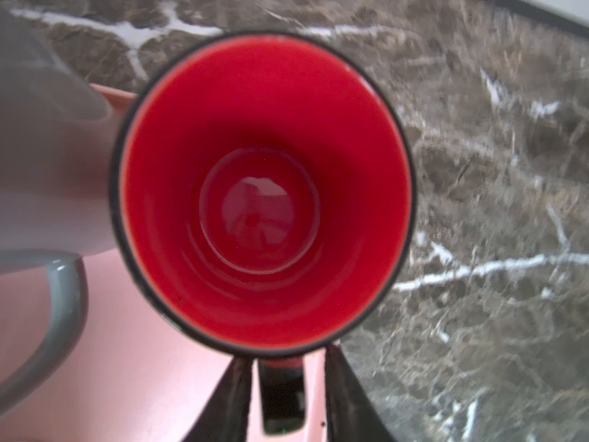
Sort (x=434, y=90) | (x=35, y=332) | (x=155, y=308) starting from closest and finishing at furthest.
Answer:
(x=155, y=308) < (x=35, y=332) < (x=434, y=90)

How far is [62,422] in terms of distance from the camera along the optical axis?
13.2 centimetres

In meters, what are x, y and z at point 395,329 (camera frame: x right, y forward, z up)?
(0.070, 0.174, -0.071)

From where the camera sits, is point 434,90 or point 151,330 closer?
point 151,330

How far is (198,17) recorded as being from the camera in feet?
0.50

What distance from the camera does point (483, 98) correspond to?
191 millimetres

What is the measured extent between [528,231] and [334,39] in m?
0.20

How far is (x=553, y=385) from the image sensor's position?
199 millimetres

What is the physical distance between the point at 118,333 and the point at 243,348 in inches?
4.48

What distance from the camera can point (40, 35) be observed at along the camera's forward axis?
13.4 cm

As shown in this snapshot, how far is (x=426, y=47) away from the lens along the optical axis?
0.18 meters

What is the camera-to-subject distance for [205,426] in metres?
0.06

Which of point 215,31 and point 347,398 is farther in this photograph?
point 215,31

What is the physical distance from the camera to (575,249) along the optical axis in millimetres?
205

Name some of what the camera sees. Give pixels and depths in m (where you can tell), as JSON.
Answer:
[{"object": "bare brown marble table", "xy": [509, 229], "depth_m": 0.194}, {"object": "flat pink plastic tray", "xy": [148, 363], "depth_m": 0.140}, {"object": "tall grey ceramic mug", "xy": [11, 115]}]

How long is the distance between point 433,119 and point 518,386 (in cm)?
19.9

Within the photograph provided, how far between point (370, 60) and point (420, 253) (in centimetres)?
13.2

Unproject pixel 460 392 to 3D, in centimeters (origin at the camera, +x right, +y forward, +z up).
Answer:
(12.0, 18.3, -11.6)
